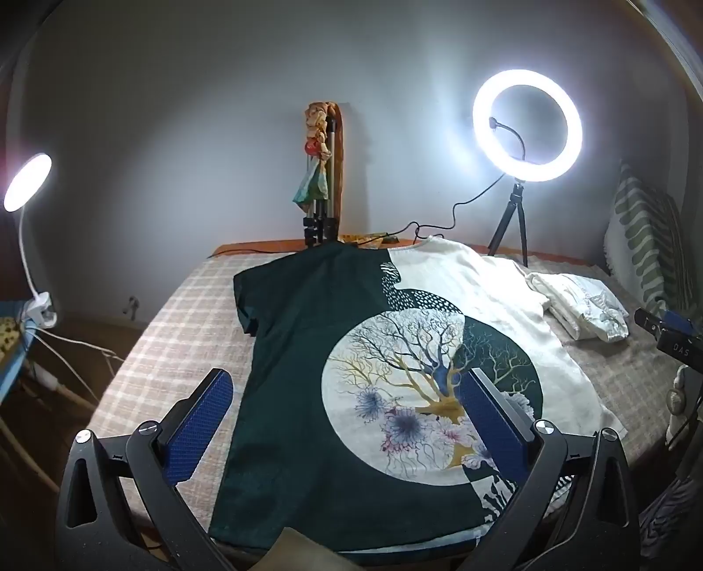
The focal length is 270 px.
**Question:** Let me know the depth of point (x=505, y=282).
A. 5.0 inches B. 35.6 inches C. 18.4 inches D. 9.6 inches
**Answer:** C

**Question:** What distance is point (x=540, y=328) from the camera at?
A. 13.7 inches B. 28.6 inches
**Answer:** A

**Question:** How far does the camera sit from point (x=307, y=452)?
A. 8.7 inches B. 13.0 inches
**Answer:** A

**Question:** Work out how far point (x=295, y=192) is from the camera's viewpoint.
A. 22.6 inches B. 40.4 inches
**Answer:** A

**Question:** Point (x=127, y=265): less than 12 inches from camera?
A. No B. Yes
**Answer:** A

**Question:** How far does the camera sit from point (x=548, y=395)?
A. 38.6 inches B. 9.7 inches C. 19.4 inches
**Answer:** B

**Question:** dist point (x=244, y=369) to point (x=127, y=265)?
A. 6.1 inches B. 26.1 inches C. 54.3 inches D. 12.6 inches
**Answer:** B

